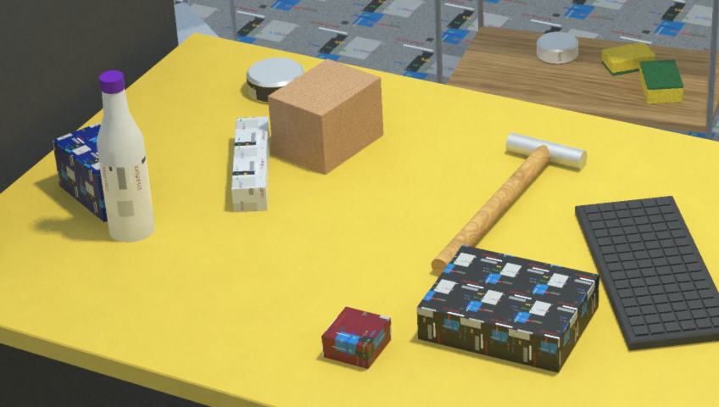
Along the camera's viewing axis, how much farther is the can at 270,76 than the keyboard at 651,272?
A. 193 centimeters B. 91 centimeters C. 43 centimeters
C. 43 centimeters
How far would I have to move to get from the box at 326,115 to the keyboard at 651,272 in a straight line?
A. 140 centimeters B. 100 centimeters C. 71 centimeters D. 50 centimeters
D. 50 centimeters
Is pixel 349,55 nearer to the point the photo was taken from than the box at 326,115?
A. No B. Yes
A. No
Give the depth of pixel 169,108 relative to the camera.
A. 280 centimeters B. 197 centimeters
A. 280 centimeters
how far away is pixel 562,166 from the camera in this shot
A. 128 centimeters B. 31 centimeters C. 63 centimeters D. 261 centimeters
D. 261 centimeters
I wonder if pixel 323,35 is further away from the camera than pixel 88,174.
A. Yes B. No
A. Yes
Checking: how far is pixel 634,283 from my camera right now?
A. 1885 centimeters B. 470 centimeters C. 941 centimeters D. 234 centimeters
D. 234 centimeters
